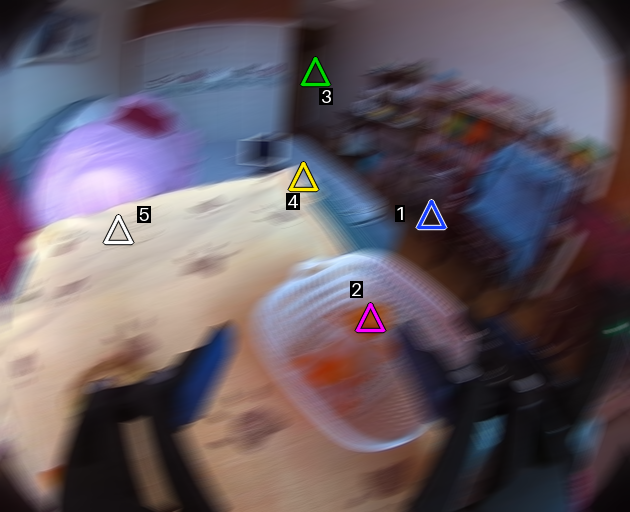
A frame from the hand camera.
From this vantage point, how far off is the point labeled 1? The estimated depth of the point labeled 1 from the camera is 5.5ft.
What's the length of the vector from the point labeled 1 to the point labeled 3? The 3D distance between the point labeled 1 and the point labeled 3 comes to 14.7ft.
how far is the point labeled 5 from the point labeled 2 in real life Taking depth into account, the point labeled 2 and the point labeled 5 are 1.5ft apart.
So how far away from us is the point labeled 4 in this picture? The estimated depth of the point labeled 4 from the camera is 4.7ft.
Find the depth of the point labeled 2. Looking through the camera, the point labeled 2 is about 0.8ft away.
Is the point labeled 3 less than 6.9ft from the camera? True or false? False
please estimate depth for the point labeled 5 The point labeled 5 has a depth from the camera of 1.1ft.
